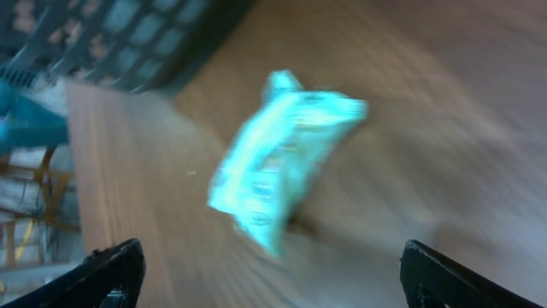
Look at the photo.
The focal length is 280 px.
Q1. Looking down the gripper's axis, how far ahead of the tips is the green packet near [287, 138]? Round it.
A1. 0.08 meters

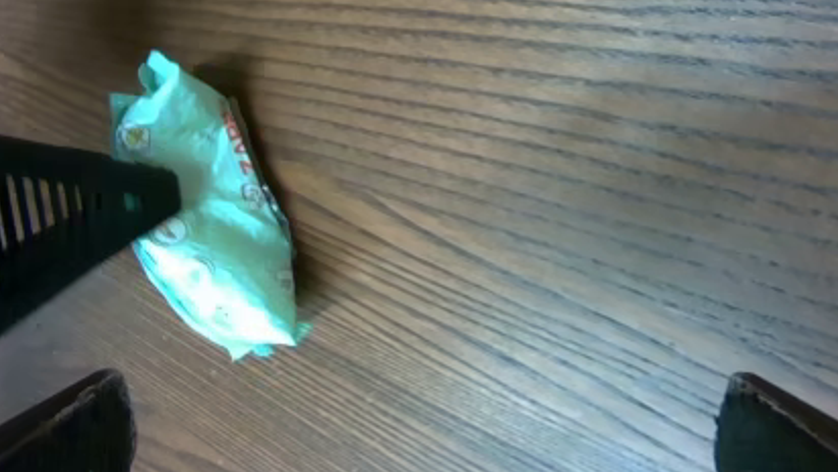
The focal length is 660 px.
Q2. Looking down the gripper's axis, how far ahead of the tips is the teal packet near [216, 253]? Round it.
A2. 0.13 meters

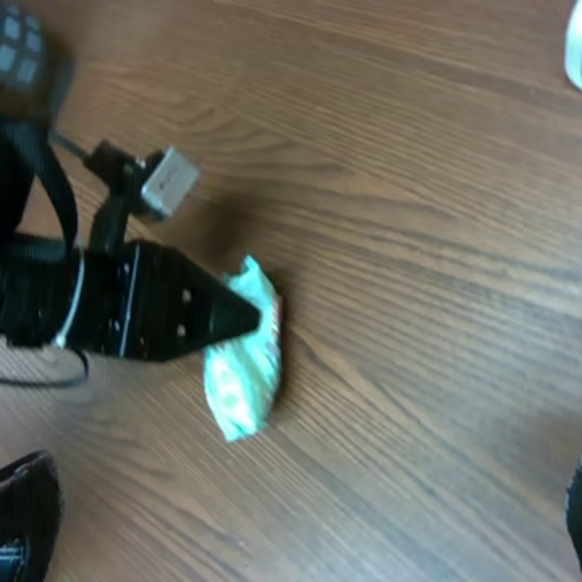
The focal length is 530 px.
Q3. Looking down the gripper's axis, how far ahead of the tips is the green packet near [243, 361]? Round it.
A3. 0.24 meters

